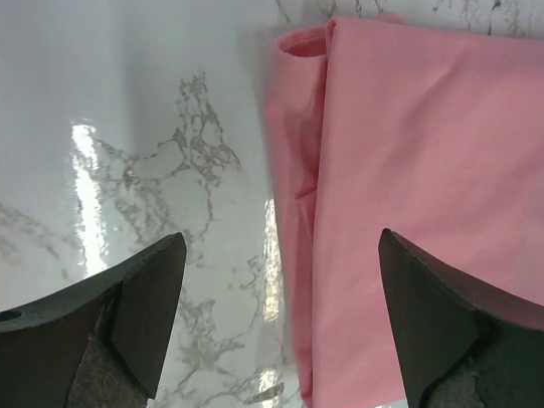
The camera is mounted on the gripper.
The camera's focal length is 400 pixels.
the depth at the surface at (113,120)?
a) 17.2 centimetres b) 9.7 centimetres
a
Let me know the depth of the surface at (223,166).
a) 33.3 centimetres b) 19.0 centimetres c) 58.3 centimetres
b
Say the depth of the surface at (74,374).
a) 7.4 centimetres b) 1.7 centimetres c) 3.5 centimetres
a
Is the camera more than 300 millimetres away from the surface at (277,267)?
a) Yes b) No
b
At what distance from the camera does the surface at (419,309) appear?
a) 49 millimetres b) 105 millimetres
b
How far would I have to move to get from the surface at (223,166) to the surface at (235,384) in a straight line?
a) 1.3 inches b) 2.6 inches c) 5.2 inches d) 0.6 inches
c
